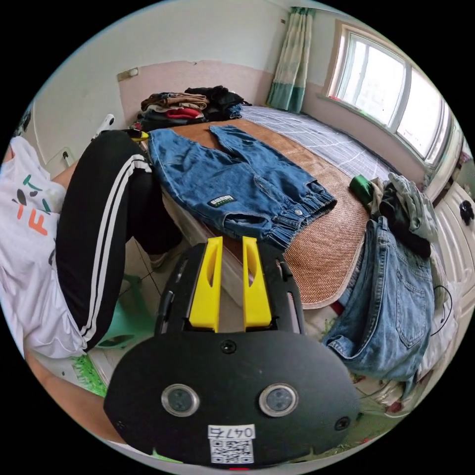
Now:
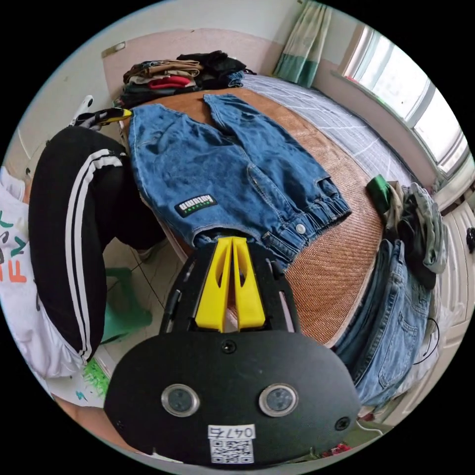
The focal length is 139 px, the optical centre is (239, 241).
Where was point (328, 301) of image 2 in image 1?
[326, 263]
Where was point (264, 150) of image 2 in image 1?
[264, 166]
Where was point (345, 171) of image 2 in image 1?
[329, 177]
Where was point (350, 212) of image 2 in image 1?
[335, 201]
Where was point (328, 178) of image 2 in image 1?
[315, 181]
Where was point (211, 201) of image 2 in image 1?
[231, 199]
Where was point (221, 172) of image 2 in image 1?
[236, 181]
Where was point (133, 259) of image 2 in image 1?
[144, 268]
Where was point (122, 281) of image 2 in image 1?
[133, 287]
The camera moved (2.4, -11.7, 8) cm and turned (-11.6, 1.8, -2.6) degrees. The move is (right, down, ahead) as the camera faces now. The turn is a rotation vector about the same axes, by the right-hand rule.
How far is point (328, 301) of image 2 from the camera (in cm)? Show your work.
In image 1: (326, 263)
Lens distortion: too large to triangulate
Estimated depth ≈ 23.0 cm
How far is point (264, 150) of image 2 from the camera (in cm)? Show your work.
In image 1: (264, 166)
Lens distortion: too large to triangulate
Estimated depth ≈ 32.0 cm
